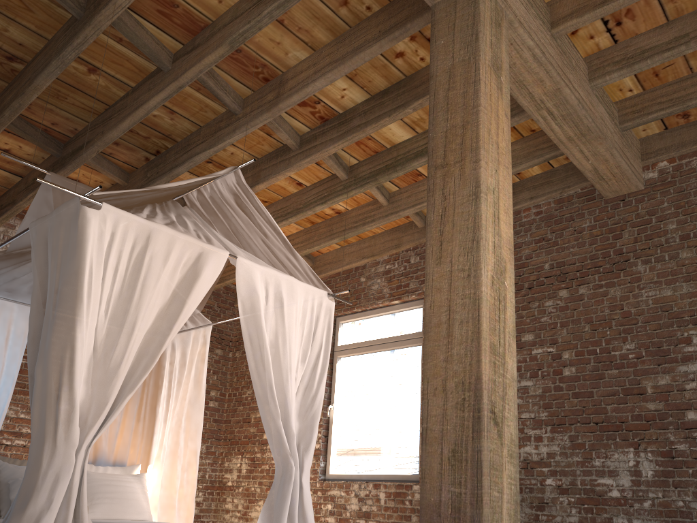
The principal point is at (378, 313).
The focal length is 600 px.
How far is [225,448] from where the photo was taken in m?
7.38

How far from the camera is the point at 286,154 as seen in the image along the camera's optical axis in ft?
16.2

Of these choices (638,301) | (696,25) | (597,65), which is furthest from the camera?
(638,301)

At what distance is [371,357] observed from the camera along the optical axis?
6.35 metres

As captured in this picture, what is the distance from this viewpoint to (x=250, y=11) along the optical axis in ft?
11.5

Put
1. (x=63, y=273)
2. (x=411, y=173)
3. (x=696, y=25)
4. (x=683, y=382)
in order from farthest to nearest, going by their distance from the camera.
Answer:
(x=411, y=173) > (x=683, y=382) > (x=696, y=25) > (x=63, y=273)

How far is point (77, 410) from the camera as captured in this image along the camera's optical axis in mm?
2725

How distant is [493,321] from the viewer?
2.43m

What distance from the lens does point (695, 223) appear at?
4.50m

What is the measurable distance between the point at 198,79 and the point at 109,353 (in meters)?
2.12

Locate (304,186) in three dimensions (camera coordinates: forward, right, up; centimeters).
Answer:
(565, -70, 119)

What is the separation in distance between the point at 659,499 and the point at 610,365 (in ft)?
3.34

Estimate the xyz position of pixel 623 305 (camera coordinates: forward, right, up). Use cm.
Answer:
(468, 191, 6)

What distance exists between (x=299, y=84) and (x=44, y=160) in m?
2.66

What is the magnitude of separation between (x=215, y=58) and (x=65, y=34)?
37.0 inches

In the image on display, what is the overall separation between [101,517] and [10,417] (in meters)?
1.85

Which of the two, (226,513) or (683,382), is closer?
(683,382)

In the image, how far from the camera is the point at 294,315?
389 cm

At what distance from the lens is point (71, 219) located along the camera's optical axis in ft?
9.84

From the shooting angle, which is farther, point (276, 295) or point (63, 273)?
point (276, 295)

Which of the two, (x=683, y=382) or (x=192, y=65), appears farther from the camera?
(x=683, y=382)

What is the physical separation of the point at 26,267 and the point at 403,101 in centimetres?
300

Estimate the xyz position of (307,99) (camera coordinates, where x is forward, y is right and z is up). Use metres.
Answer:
(4.47, -0.54, 1.60)
